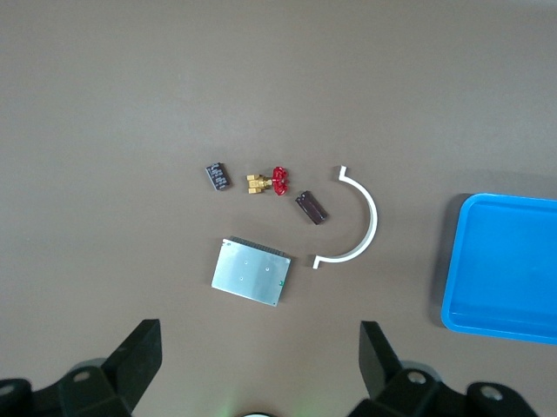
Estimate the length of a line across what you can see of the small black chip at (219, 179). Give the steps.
True size: about 5.0 cm
Edges: (213, 164), (223, 189)
Size in the image = sqrt((223 - 213)^2 + (189 - 164)^2) = 27 px
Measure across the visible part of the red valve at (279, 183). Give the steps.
True size: about 5.0 cm
Edges: (279, 167), (279, 195)
Size in the image = 195 - 167 = 28 px
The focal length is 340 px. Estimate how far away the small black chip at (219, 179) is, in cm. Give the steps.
Distance from the camera = focal length * true size / size in the image = 340 * 5.0 / 27 = 63.0 cm
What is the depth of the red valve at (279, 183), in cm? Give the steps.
Distance from the camera = focal length * true size / size in the image = 340 * 5.0 / 28 = 60.7 cm
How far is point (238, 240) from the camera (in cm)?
66.2
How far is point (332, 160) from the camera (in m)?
0.626
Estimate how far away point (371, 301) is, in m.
0.660
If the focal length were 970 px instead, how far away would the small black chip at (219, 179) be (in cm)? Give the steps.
Distance from the camera = focal length * true size / size in the image = 970 * 5.0 / 27 = 179.6 cm
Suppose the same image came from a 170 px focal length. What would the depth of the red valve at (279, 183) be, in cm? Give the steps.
Distance from the camera = focal length * true size / size in the image = 170 * 5.0 / 28 = 30.4 cm
